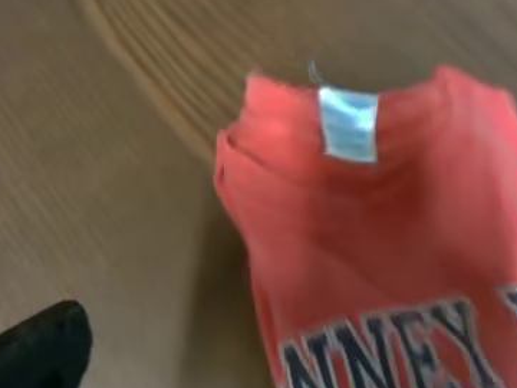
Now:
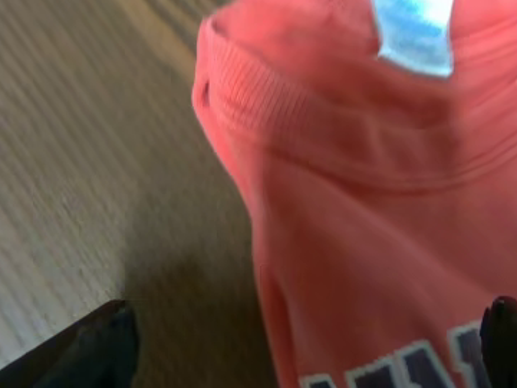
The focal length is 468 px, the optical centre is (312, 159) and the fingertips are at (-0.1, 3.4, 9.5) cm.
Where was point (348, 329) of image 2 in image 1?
[303, 314]
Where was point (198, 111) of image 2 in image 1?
[217, 187]
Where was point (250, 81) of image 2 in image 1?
[248, 173]
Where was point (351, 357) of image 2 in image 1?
[304, 329]
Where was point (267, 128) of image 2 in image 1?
[260, 200]
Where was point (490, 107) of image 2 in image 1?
[402, 179]
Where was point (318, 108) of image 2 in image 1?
[288, 188]
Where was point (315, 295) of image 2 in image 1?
[289, 294]
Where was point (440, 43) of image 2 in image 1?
[367, 142]
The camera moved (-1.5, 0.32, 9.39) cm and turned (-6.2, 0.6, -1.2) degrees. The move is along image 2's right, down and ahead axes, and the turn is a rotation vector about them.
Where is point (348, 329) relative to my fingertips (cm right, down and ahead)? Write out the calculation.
Same point in image 1: (303, 314)
Lens distortion: small
Without the rotation = (303, 314) rotated by (6.2, -0.6, 1.2) degrees = (296, 259)
Disparity in y = 259 - 329 = -70 px
Pixels from centre = 259 - 159 = 100 px
Depth = (focal length * move down - pixels from centre * move ahead) / disparity = (468 * 0.32 - 100 * 9.39) / (-70) = (149.76 - 939) / (-70) = -789.24 / (-70) = 11.3 cm
Right of the camera = (x - centre x) * depth / focal length = (348 - 312) * 11.3 / 468 = 0.9 cm
Down from the camera = (y - centre y) * depth / focal length = (329 - 159) * 11.3 / 468 = 4.1 cm
From the fingertips = (right, down, depth) - fingertips = (0.9, 4.1, 11.3) - (-0.1, 3.4, 9.5) = (1.0, 0.7, 1.8) cm
Between the fingers? maybe
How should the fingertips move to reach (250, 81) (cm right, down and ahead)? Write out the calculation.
Same point in image 1: (248, 173)
Lens distortion: small
Without the rotation = (248, 173) rotated by (6.2, -0.6, 1.2) degrees = (243, 121)
Disparity in y = 121 - 81 = 40 px
Pixels from centre = 121 - 159 = -38 px
Depth = (focal length * move down - pixels from centre * move ahead) / disparity = (468 * 0.32 - (-38) * 9.39) / 40 = (149.76 - (-356.82)) / 40 = 506.58 / 40 = 12.7 cm
Right of the camera = (x - centre x) * depth / focal length = (250 - 312) * 12.7 / 468 = -1.7 cm
Down from the camera = (y - centre y) * depth / focal length = (81 - 159) * 12.7 / 468 = -2.1 cm
From the fingertips = (right, down, depth) - fingertips = (-1.7, -2.1, 12.7) - (-0.1, 3.4, 9.5) = (-1.6, -5.5, 3.2) cm
Between the fingers? no
